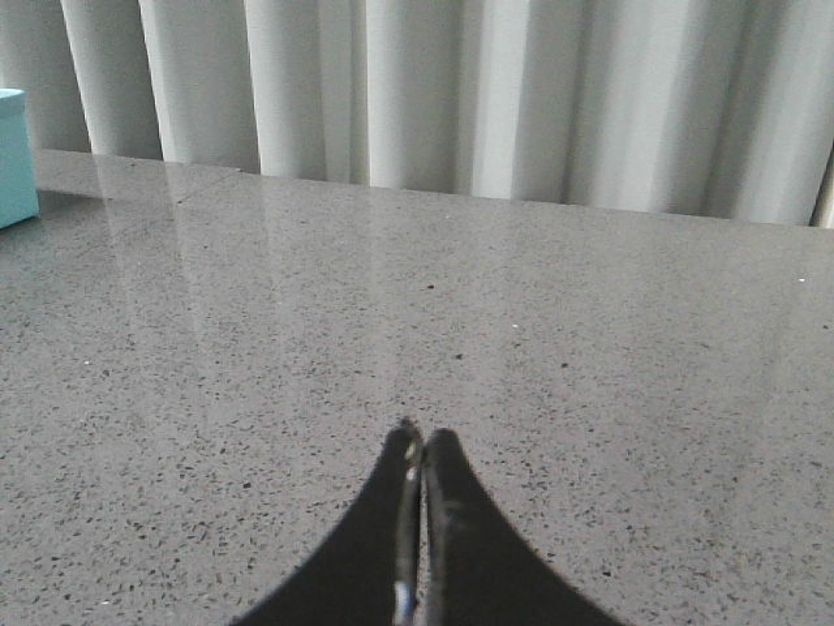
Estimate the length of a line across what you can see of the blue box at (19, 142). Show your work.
Actual size ≈ 10.7 cm
Edge pixels: (19, 89), (19, 222)
Apparent size = 222 − 89 = 133 px
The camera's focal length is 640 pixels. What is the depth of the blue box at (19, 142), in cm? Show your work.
Depth = focal length × actual size ÷ apparent size = 640 × 10.7 ÷ 133 = 51.5 cm
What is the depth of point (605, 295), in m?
0.443
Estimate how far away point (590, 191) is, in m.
0.629
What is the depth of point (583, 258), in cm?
49.8
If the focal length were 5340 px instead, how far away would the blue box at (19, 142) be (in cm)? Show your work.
Depth = focal length × actual size ÷ apparent size = 5340 × 10.7 ÷ 133 = 429.6 cm
